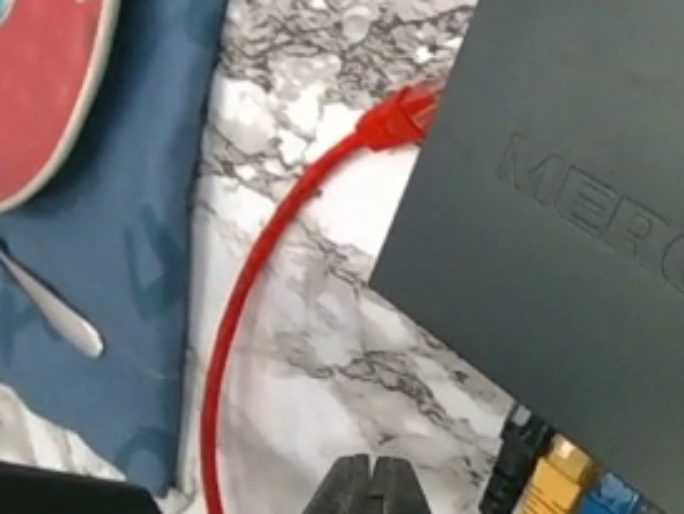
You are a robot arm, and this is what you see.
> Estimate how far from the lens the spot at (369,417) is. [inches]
The spot at (369,417) sits about 12 in away.
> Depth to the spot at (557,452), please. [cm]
Estimated at 23 cm.
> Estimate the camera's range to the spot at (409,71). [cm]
Around 29 cm.
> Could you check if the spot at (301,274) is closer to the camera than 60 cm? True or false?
true
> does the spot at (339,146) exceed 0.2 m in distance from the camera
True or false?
true
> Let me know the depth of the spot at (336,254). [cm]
About 31 cm.
